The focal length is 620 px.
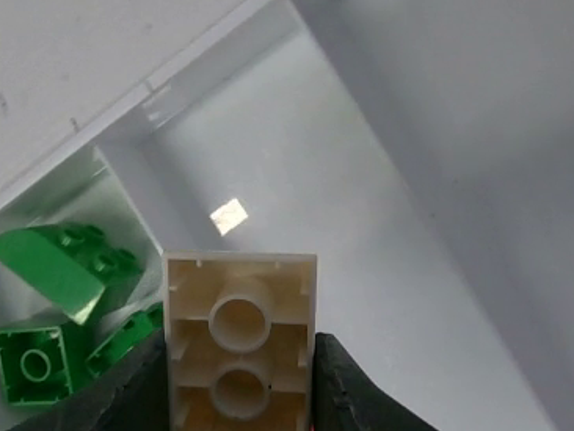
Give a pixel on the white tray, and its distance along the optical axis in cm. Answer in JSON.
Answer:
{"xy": [206, 135], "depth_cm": 23.6}

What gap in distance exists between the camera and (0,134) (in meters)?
0.26

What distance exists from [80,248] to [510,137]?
0.16 metres

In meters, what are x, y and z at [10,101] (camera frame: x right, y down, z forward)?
(-0.116, -0.048, 0.258)

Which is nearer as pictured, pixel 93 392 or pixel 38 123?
pixel 93 392

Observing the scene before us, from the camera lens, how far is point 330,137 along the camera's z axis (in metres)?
0.23

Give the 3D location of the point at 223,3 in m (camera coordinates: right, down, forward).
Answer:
(-0.024, -0.078, 0.235)

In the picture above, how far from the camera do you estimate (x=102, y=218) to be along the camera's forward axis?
0.25 m

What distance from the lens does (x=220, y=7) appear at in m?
0.24

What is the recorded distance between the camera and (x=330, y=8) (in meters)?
0.22

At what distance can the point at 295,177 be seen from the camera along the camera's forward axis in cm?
23.0

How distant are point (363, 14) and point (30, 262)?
0.482ft

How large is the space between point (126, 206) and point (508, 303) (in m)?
0.15

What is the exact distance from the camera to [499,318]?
21.7 centimetres

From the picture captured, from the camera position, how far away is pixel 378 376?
0.752 ft

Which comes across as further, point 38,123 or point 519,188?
point 38,123

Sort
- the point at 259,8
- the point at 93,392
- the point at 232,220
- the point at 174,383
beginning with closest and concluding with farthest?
the point at 93,392, the point at 174,383, the point at 259,8, the point at 232,220

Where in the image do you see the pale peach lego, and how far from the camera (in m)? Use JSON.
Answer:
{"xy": [237, 351], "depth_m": 0.132}

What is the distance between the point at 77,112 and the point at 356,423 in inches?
7.99
